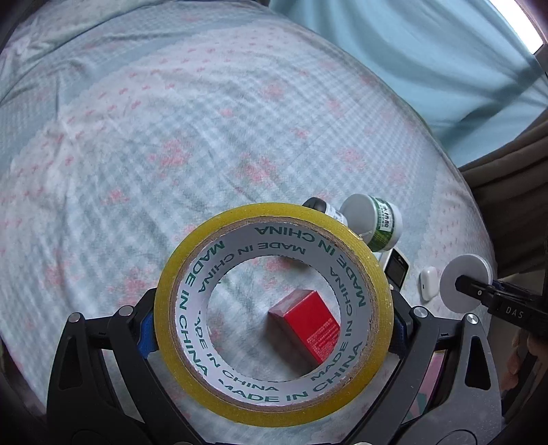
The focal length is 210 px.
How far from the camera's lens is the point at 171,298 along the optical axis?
0.071 metres

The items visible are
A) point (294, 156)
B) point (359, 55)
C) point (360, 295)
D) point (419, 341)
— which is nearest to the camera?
point (419, 341)

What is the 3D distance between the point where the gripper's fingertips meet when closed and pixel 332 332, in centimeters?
10.4

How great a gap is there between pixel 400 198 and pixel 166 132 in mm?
358

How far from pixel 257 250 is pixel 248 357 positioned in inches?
5.55

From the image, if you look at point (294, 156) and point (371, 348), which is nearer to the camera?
point (371, 348)

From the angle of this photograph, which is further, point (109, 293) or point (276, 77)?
point (276, 77)

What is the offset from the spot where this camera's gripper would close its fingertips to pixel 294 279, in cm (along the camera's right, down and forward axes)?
(2.1, 3.3, 7.7)

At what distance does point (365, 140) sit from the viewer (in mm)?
321

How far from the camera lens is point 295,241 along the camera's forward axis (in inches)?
3.56

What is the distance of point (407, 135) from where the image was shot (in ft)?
1.279

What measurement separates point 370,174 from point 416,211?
12.5 cm

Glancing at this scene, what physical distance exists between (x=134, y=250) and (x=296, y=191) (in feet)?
0.602

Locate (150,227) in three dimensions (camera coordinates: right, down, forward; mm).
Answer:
(-117, 14, 174)

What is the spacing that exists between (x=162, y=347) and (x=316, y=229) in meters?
0.079

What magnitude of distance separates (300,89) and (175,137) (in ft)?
0.719

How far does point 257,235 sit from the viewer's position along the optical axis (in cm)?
8.9

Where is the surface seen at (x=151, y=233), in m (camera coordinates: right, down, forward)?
(-0.115, 0.019, 0.172)

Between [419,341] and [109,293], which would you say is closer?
[419,341]

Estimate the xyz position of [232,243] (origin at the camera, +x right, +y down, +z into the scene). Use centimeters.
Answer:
(-1.7, 1.3, 8.8)

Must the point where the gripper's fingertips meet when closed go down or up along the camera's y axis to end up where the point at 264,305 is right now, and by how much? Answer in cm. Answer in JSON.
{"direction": "down", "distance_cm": 5.4}

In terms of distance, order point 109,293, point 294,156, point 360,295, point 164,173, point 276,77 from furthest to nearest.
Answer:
point 276,77 → point 294,156 → point 164,173 → point 109,293 → point 360,295

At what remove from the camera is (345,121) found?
12.55 inches

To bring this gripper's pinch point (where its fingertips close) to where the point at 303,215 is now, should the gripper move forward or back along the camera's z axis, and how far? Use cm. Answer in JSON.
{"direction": "back", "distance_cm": 4.5}

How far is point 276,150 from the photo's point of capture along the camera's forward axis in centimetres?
24.9

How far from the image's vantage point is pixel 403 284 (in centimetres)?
26.0

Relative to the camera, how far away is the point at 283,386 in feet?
0.220
